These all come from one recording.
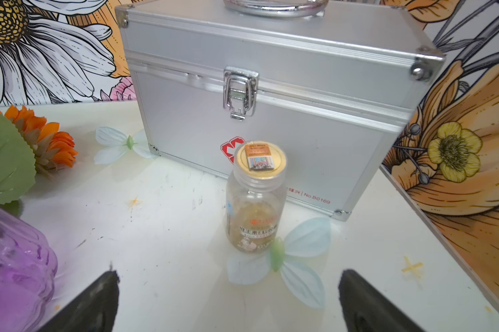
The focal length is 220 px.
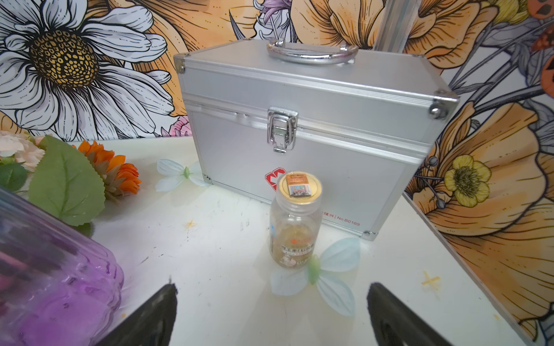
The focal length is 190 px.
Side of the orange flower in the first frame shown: left.
